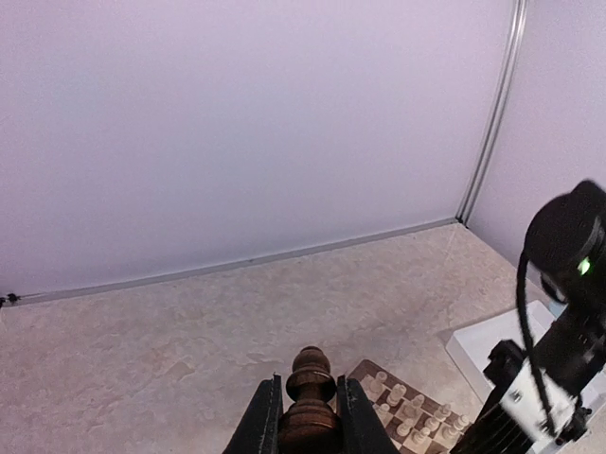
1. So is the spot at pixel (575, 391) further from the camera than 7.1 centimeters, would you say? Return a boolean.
True
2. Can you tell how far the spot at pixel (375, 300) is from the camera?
58.8 centimeters.
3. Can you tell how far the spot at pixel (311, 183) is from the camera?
64.0 centimeters.
